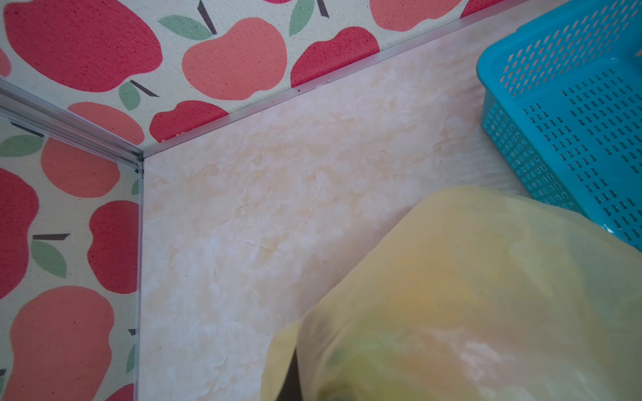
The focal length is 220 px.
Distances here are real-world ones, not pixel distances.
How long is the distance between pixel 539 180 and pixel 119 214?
0.724 meters

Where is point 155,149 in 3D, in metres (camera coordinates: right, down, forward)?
(-0.375, -0.101, 0.525)

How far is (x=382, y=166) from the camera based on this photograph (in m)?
0.365

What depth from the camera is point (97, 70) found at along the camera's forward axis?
361mm

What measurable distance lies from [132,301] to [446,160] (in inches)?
25.22

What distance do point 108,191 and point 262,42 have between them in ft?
1.422

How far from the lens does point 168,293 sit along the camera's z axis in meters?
0.403

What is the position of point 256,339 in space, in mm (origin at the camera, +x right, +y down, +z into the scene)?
(-92, 207, 346)

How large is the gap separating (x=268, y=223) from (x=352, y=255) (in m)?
0.152

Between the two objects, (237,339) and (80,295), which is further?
(80,295)

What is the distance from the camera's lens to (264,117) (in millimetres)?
449

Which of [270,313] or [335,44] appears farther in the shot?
[335,44]

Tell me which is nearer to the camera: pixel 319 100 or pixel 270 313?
pixel 270 313

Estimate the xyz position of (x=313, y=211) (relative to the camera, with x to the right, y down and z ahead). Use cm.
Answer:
(-0.5, 2.4, 37.5)

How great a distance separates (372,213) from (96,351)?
1.694 feet

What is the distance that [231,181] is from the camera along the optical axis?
0.431 meters

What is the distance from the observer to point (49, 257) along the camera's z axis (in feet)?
1.184

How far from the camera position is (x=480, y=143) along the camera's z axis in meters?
0.336

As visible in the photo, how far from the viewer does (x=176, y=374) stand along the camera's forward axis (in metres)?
0.362

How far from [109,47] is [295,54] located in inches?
11.17

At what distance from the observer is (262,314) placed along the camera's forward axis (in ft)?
1.160
